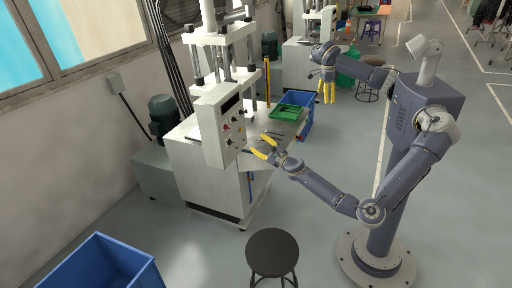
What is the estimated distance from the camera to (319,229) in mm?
2245

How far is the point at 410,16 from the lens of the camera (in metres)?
8.795

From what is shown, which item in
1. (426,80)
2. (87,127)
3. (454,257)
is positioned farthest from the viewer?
(87,127)

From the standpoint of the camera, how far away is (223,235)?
2.259 meters

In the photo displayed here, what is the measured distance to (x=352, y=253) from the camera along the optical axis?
76.92 inches

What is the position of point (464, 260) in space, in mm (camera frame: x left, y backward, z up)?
(-1500, -1944, -838)

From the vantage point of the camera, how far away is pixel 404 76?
130.4 cm

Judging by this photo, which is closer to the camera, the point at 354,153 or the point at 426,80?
the point at 426,80

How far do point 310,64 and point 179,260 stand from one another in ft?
9.754

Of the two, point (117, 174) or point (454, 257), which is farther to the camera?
point (117, 174)

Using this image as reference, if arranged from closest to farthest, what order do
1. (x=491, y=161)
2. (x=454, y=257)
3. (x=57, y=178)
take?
1. (x=454, y=257)
2. (x=57, y=178)
3. (x=491, y=161)

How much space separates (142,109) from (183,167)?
105.9 cm

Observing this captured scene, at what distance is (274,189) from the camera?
2666 millimetres

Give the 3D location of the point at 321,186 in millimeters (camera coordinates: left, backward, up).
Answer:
(-266, -1098, -173)

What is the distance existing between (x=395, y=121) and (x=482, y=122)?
3006 mm

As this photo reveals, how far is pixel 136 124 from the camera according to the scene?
272.0 cm

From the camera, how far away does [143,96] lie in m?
2.734

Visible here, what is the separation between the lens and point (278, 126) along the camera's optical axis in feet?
6.137

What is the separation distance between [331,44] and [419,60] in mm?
5209

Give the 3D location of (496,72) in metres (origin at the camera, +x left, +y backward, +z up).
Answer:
(-4.136, -4.647, 1.230)

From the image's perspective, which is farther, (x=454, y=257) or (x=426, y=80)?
(x=454, y=257)

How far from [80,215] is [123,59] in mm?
1435

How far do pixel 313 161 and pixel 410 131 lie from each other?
5.836 feet
